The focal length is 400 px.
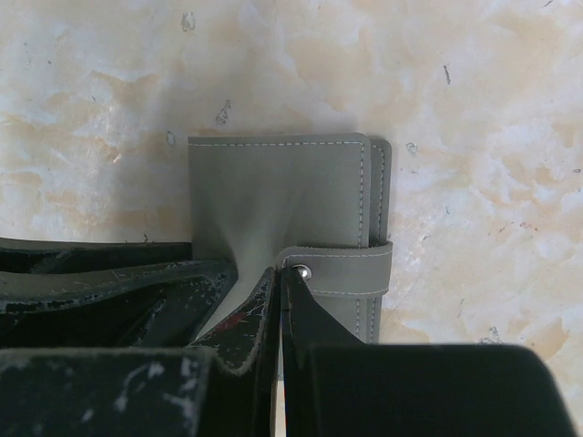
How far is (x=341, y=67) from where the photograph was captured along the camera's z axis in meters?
0.157

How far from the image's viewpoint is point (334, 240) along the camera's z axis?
15.7cm

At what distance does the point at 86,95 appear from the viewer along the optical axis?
166 millimetres

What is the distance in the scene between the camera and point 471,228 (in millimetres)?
166

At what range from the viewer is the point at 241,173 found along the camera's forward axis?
0.160 meters

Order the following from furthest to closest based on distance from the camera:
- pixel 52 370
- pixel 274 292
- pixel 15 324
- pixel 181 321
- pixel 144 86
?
pixel 144 86, pixel 181 321, pixel 274 292, pixel 15 324, pixel 52 370

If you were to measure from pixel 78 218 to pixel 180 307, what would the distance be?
7.4 centimetres

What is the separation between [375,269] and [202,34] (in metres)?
0.117

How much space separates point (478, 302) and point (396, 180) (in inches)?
2.61

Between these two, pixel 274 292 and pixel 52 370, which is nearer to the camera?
pixel 52 370

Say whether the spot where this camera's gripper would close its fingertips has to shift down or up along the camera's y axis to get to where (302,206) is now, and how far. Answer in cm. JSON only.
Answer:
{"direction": "up", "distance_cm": 2.6}

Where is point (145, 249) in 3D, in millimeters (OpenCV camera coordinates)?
(-56, 12, 150)

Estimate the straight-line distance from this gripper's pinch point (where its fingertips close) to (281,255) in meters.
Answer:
0.010

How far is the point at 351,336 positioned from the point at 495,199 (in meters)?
0.113

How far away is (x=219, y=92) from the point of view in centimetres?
16.2

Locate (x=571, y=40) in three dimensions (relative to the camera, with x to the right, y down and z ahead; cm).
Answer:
(10.7, -6.8, 14.9)

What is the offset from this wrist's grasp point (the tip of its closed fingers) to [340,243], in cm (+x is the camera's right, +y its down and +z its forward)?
(2.3, -1.1, 0.8)

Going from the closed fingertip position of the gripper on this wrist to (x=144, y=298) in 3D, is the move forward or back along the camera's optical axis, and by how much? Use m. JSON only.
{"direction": "back", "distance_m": 0.021}

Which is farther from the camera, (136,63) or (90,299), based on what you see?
(136,63)

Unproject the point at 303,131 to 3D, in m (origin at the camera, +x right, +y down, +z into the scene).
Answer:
(0.005, -0.036, 0.163)

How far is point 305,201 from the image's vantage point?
0.515 feet

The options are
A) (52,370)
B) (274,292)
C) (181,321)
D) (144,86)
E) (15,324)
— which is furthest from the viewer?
(144,86)

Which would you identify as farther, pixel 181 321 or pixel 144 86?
pixel 144 86

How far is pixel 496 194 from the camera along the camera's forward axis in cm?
16.3

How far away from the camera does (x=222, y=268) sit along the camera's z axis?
0.524ft

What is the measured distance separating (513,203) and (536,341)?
2.58 inches

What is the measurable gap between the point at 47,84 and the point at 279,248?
120mm
